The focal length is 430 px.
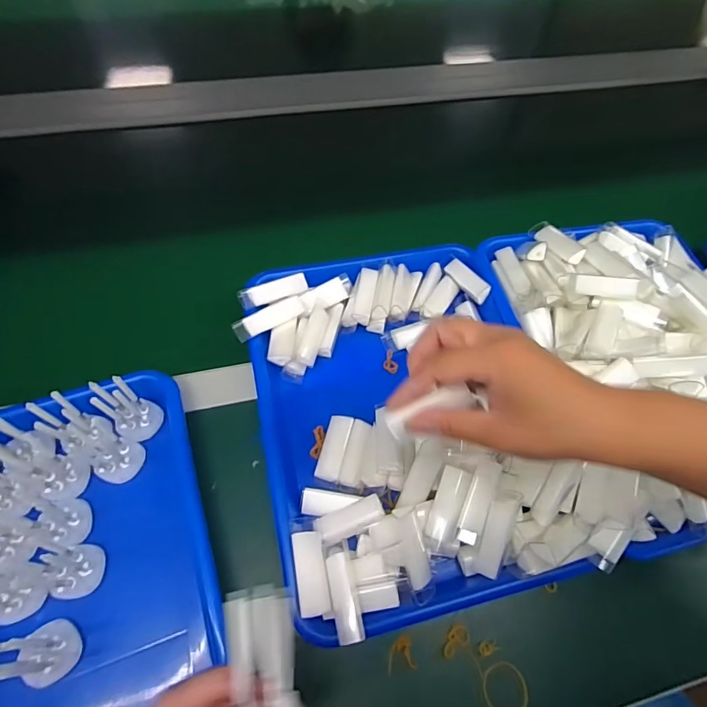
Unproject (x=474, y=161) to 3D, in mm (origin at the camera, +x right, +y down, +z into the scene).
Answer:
(570, -878, 2038)

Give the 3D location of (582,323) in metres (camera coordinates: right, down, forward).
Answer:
(0.205, -0.024, 0.376)

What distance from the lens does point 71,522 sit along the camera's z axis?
325 millimetres

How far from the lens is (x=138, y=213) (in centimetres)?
96.1

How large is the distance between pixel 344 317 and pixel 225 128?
915mm

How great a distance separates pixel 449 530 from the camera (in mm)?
304

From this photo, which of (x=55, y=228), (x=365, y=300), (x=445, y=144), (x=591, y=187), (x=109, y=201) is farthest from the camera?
(x=445, y=144)

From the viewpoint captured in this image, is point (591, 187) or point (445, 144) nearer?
point (591, 187)

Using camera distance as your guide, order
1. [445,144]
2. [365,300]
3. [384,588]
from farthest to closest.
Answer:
1. [445,144]
2. [365,300]
3. [384,588]

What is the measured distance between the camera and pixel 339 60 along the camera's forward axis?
147.0 cm

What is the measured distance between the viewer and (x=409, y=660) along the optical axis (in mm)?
288

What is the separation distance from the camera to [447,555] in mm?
324

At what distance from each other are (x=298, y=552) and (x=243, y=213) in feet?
4.182

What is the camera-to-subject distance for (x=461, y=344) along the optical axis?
0.256 m

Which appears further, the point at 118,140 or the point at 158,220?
the point at 158,220

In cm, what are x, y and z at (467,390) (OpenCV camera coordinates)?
(7.0, 2.4, 25.8)

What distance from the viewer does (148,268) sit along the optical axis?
0.989m

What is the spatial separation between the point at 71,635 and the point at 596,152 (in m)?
2.123

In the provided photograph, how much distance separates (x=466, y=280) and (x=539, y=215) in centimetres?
188.3

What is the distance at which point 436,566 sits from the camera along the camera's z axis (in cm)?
32.2

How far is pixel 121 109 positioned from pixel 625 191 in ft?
5.729

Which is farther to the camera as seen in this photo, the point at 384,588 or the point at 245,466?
the point at 245,466

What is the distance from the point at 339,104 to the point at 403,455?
1.294m
